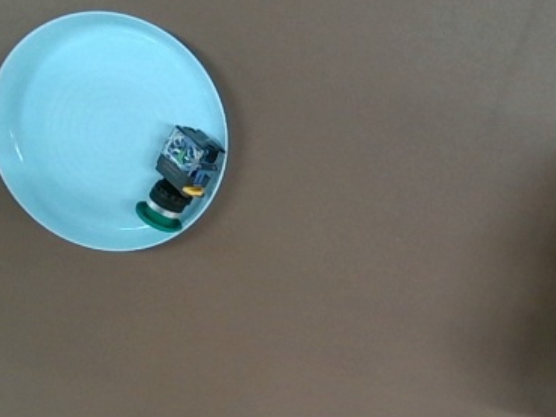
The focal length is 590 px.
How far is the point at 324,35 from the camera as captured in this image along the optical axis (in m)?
0.449

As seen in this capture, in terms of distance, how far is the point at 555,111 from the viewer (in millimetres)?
458

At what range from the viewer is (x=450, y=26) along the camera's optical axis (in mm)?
445

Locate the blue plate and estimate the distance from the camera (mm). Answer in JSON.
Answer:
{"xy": [68, 142], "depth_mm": 474}

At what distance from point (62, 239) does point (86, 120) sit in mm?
106

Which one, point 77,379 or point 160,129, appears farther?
point 77,379

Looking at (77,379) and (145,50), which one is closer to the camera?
(145,50)

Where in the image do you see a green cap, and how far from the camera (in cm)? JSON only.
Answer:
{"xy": [182, 180], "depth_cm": 44.4}

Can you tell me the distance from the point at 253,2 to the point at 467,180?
0.220m

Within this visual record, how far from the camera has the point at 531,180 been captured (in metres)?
0.474

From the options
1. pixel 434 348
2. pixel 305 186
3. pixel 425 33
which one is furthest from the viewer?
pixel 434 348

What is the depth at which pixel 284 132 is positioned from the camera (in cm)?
47.0

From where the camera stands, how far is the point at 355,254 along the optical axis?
49.5 centimetres

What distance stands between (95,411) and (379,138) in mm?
360

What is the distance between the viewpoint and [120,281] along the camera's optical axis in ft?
1.665

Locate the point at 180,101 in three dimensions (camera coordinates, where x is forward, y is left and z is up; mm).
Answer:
(463, 76, 83)

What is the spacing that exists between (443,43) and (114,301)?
34.6cm

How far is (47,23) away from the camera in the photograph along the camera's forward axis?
0.436m

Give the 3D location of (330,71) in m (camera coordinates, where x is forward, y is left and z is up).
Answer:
(0.456, -0.040, 0.105)
